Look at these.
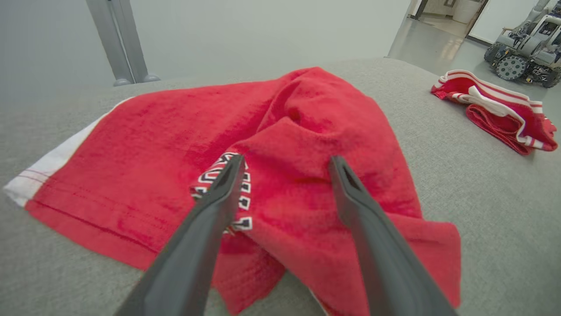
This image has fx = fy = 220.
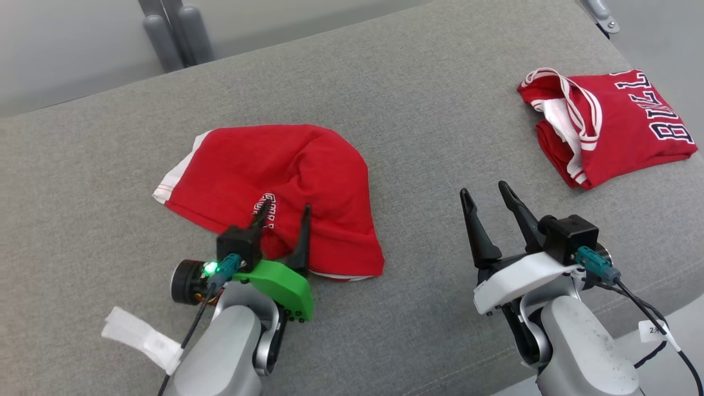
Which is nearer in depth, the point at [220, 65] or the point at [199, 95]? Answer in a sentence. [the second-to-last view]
Between the point at [220, 65] and the point at [199, 95], the one closer to the camera is the point at [199, 95].

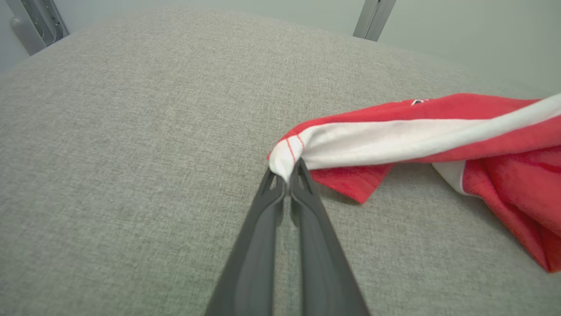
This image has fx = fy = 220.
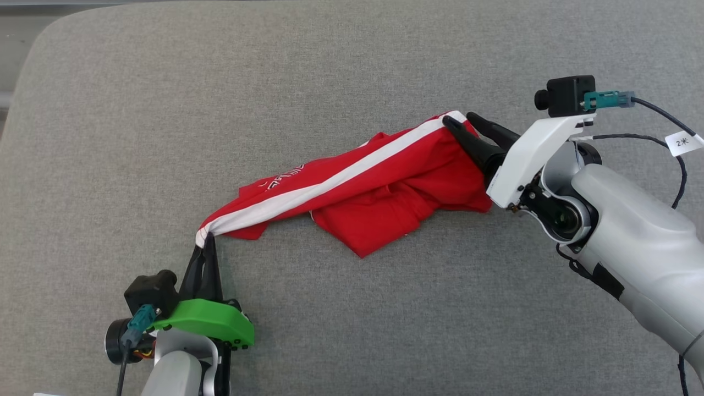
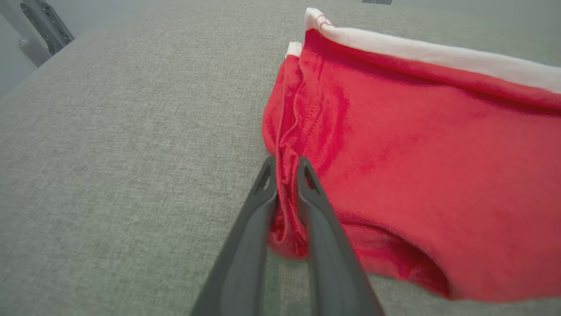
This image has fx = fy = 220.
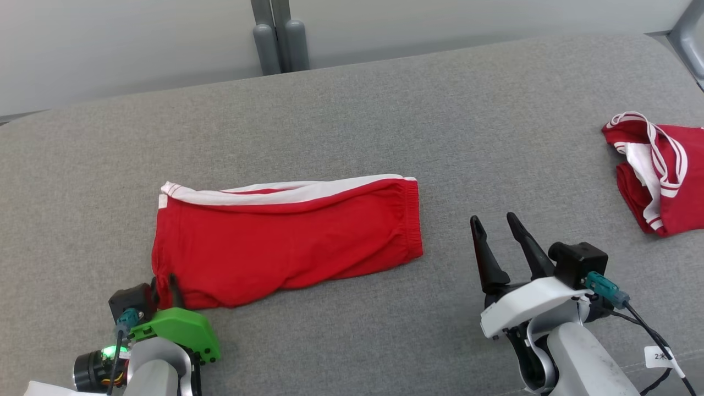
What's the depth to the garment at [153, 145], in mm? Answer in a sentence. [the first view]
The distance from the camera to the garment at [153, 145] is 162 mm.

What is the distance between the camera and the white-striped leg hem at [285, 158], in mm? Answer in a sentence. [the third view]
The estimated depth of the white-striped leg hem at [285, 158] from the camera is 94 mm.

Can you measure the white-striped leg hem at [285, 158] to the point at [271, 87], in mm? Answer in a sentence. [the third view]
A string stretched from the white-striped leg hem at [285, 158] to the point at [271, 87] would measure 111 mm.

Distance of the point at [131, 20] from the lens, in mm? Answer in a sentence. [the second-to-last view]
Seen from the camera, the point at [131, 20] lies at a depth of 244 mm.

